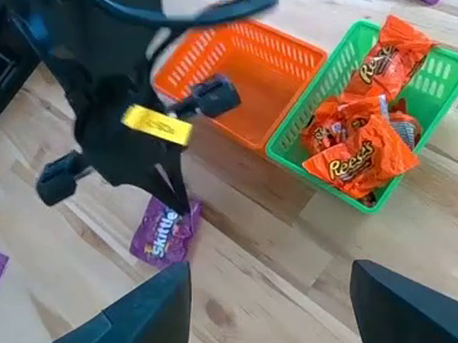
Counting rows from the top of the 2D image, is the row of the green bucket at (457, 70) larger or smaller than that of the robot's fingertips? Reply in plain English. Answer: The row number is smaller for the green bucket at (457, 70).
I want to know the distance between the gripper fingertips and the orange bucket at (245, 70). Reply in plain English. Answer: Measured at the fingertips, my distance to the orange bucket at (245, 70) is 39.3 cm.
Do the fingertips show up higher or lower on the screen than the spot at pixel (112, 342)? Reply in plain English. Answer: The fingertips are higher in the camera image.
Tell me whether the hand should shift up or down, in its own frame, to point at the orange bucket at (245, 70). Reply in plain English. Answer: For pointing at the orange bucket at (245, 70), the required vertical shift in gripper coordinates is up.
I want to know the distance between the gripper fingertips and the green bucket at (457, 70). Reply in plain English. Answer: Measured at the fingertips, my distance to the green bucket at (457, 70) is 31.3 cm.
